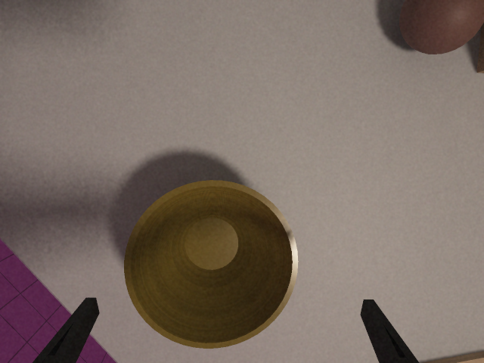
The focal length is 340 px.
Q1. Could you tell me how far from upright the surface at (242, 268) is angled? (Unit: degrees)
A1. 33°

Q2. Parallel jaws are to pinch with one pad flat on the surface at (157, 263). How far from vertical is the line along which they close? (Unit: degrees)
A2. 58°

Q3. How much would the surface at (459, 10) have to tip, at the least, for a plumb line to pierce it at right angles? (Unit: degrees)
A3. 22°

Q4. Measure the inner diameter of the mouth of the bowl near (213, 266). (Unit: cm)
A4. 8.0 centimeters

